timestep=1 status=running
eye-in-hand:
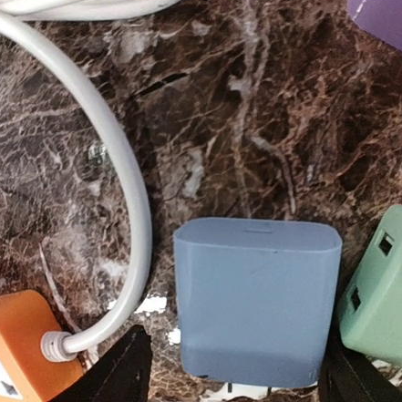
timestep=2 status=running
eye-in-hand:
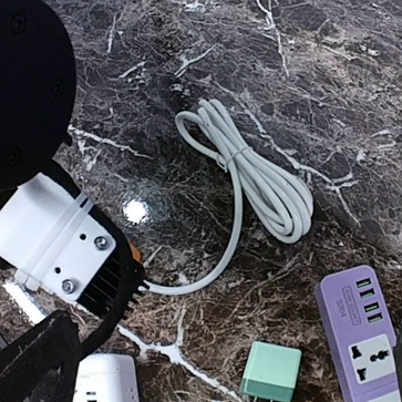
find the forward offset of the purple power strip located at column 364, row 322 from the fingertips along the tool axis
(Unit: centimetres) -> Around 12.1 cm.
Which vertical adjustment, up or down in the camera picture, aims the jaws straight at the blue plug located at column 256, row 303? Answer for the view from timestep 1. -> Up.
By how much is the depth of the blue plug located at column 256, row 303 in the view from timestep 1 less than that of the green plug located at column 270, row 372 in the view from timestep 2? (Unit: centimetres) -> 18.5 cm.
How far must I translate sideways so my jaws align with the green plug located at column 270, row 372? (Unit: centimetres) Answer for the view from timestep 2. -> Right 2.5 cm.
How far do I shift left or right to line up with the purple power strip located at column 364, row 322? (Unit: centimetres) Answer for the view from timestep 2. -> Right 10.0 cm.
